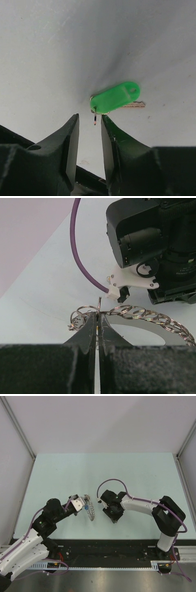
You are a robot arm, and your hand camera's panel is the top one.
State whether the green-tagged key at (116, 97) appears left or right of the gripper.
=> right
